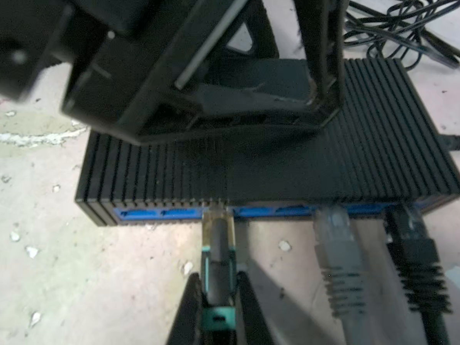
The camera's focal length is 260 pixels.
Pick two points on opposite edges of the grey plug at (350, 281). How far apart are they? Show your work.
Physical size ~ 1.3 cm
Edge pixels: (325, 286), (365, 279)
Size in pixels = sqrt((365 - 325)**2 + (286 - 279)**2) = 41 px
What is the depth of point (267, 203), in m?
0.094
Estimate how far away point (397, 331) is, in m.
0.098
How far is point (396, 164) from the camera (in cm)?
9.9
